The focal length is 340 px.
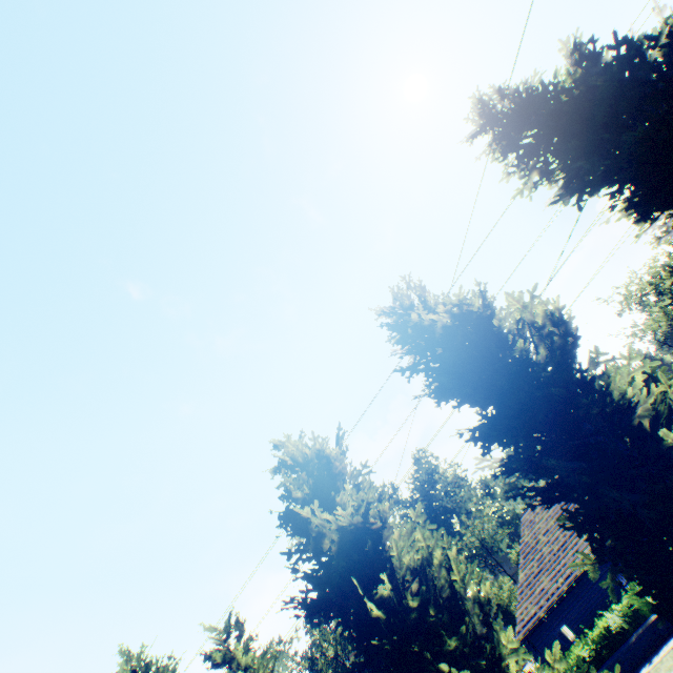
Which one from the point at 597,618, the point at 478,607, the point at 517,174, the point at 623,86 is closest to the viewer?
the point at 623,86

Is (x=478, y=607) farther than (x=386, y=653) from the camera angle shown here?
Yes

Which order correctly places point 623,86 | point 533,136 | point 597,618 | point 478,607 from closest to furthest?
point 623,86 → point 478,607 → point 533,136 → point 597,618

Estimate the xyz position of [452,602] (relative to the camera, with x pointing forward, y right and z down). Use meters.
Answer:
(6.57, 2.27, 5.19)

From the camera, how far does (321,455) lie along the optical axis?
900 cm

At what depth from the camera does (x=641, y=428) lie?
5.57 meters

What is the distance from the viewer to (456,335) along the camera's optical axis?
7.82m

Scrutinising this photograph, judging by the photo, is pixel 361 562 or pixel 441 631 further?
pixel 361 562

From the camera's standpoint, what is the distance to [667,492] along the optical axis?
4.88m

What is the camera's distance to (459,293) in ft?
24.4

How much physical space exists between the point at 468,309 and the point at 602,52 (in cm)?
604

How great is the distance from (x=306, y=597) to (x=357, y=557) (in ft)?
4.59

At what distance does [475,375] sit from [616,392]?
225 cm

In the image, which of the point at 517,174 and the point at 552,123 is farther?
the point at 517,174

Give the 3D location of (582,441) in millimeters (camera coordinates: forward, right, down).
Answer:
(5539, 4042, 1722)

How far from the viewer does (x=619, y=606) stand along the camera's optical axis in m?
17.8

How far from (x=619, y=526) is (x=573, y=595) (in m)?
22.2

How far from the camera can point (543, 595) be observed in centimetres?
2156

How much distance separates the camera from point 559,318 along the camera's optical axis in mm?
6266

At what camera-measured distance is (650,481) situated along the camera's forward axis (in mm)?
5246

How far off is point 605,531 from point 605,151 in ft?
26.5

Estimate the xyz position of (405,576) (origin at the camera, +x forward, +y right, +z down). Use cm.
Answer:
(709, 145, 506)

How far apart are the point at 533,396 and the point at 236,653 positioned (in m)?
11.0
